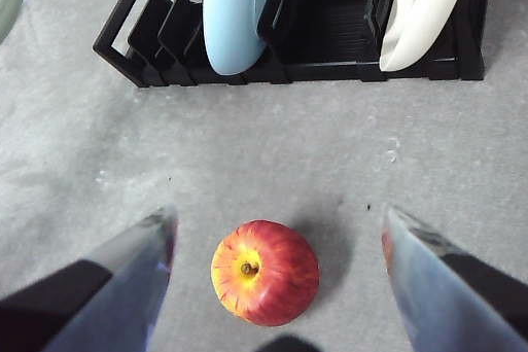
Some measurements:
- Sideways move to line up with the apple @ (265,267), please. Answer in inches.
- Should be 0.4 inches to the left.
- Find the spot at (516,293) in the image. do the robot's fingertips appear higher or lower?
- In the image, the robot's fingertips appear higher than the spot at (516,293).
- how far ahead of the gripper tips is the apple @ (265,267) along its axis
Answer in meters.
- Around 0.136 meters to go.
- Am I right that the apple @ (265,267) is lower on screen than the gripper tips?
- Yes.
